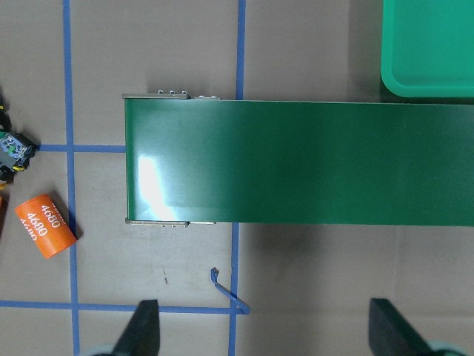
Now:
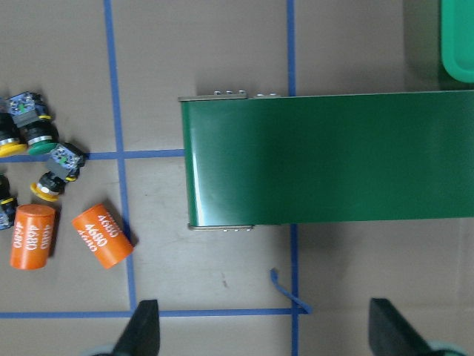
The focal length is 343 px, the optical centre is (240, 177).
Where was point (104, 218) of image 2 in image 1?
[48, 208]
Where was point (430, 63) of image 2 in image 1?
[373, 77]
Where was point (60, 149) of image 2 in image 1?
[9, 138]
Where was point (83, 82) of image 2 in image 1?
[37, 75]
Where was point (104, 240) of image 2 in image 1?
[45, 230]
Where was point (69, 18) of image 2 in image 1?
[27, 13]
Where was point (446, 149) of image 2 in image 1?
[376, 159]
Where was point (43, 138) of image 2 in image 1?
out of view
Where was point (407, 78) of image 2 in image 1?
[349, 91]
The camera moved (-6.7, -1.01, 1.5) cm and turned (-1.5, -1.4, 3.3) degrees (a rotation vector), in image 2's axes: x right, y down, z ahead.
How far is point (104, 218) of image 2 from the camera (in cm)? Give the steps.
Same point in image 1: (48, 208)
Lens distortion: small
With the camera's turn undone = (48, 208) rotated by (1.5, 1.4, -3.3) degrees = (61, 209)
Disparity in x = 61 - 104 = -43 px
Pixels from centre = 61 - 240 = -179 px
Depth = (focal length * move right - pixels from centre * move ahead) / disparity = (343 * (-6.7) - (-179) * 1.5) / (-43) = (-2298.1 - (-268.5)) / (-43) = -2029.6 / (-43) = 47.2 cm
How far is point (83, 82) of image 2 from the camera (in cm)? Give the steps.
Same point in image 1: (37, 75)
Lens distortion: small
With the camera's turn undone = (37, 75) rotated by (1.5, 1.4, -3.3) degrees = (41, 78)
Disparity in x = 41 - 83 = -42 px
Pixels from centre = 41 - 240 = -199 px
Depth = (focal length * move right - pixels from centre * move ahead) / disparity = (343 * (-6.7) - (-199) * 1.5) / (-42) = (-2298.1 - (-298.5)) / (-42) = -1999.6 / (-42) = 47.6 cm
